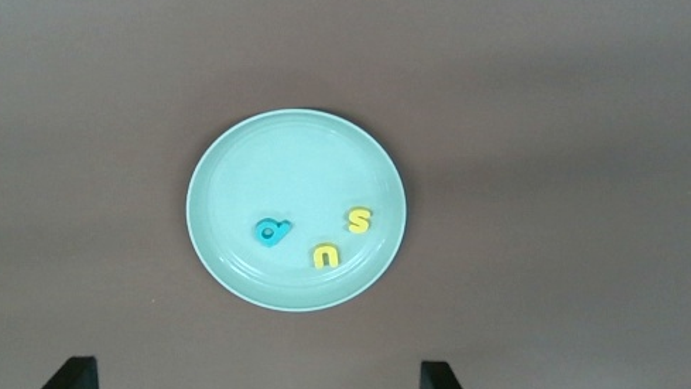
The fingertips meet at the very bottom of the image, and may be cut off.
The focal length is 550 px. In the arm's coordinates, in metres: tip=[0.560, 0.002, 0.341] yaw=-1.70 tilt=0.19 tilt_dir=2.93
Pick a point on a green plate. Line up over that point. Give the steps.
Green plate: at (283, 163)
Where the gripper would land: (289, 126)
Error right in the image ≈ -0.007 m
Error up in the image ≈ -0.035 m
Image right, in the arm's axes = (cos(yaw), sin(yaw)) = (cos(-1.70), sin(-1.70)) = (-0.129, -0.992)
Image up, in the arm's axes = (-sin(yaw), cos(yaw)) = (0.992, -0.129)
Move = error right · image right + error up · image up = -0.007 · (-0.129, -0.992) + (-0.035) · (0.992, -0.129) = (-0.034, 0.011) m
New position = tip + move = (0.560, 0.002) + (-0.034, 0.011) = (0.526, 0.013) m
Distance to move = √((-0.034)² + 0.011²) = 0.036 m
Lined up to begin with (within 0.02 m)? 0.036 ≥ 0.02, so no
